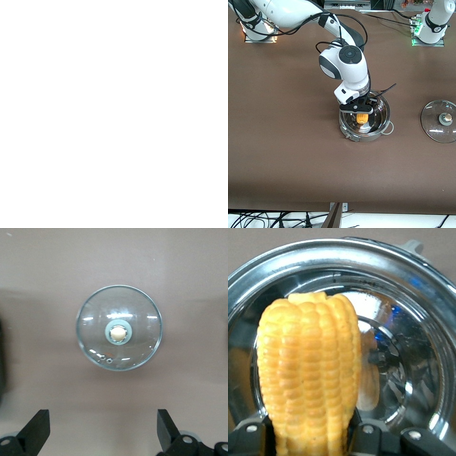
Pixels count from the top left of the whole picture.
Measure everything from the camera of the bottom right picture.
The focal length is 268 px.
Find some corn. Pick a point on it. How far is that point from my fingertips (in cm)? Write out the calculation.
Where the fingertips would meet: pixel (318, 408), depth ~ 16.4 cm
Corn: pixel (308, 379), depth ~ 11.0 cm
Ahead = object depth - fingertip depth = 11.0 - 16.4 = -5.4 cm
Right of the fingertips ~ -0.1 cm
Down from the fingertips ~ -3.2 cm
Distance = sqrt(ahead**2 + right**2 + down**2) = sqrt((-5.4)**2 + (-0.1)**2 + (-3.2)**2) = 6.3 cm
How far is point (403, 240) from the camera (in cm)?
30.4
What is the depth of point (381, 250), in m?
0.178
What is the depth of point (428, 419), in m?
0.228
